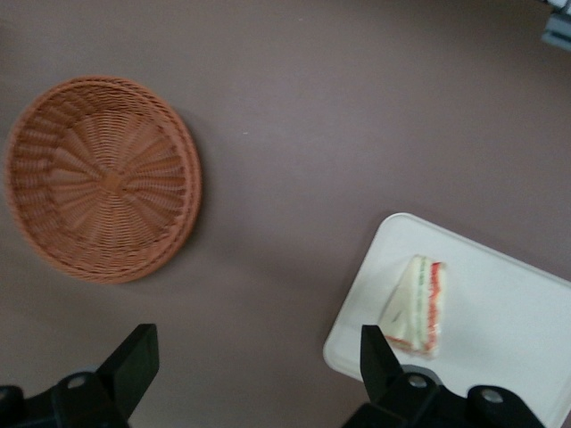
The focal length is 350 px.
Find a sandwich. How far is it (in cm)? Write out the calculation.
Location: (416, 304)
Opposite edges: (404, 351), (423, 256)
Size in pixels = √((423 − 404)² + (351 − 256)²) = 97 px
True size ≈ 15.0 cm
Distance = focal length × true size ÷ size in pixels = 350 × 15.0 ÷ 97 = 54.1 cm
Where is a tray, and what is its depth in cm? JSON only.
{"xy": [499, 312], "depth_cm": 51.7}
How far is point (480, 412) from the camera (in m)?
0.090
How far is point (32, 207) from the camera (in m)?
0.517
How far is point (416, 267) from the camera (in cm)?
51.7
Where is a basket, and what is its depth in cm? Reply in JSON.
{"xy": [103, 178], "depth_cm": 52.8}
